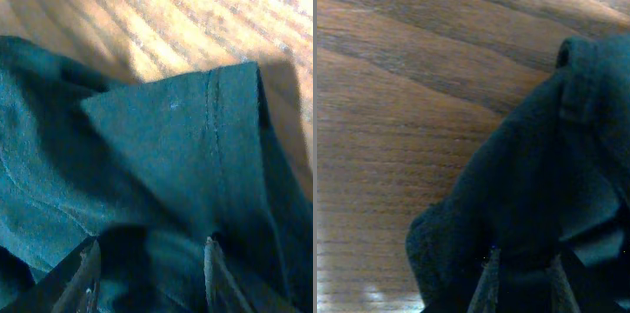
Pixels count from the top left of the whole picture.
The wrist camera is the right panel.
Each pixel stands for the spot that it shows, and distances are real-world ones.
Next, the distance between the spot at (495, 249) and the spot at (501, 189). A rough figure will do.
19 mm
i need the depth for the spot at (410, 291)
A) 43 mm
B) 65 mm
C) 96 mm
D) 144 mm
C
I need the actual distance from the spot at (628, 174) to the spot at (388, 80), not the on-screen one.
A) 83 mm
B) 32 mm
C) 52 mm
D) 20 mm
A
What depth would a depth sensor at the camera report for the spot at (628, 174)?
A) 49 mm
B) 91 mm
C) 27 mm
D) 168 mm
B
How distant is the spot at (410, 291) from the spot at (341, 17)?
A) 86 mm
B) 46 mm
C) 159 mm
D) 25 mm
A
Report the depth value at the spot at (388, 80).
A) 172 mm
B) 46 mm
C) 89 mm
D) 333 mm
C
is the spot at (501, 189) closer than 200 mm to the camera
A) Yes
B) No
A
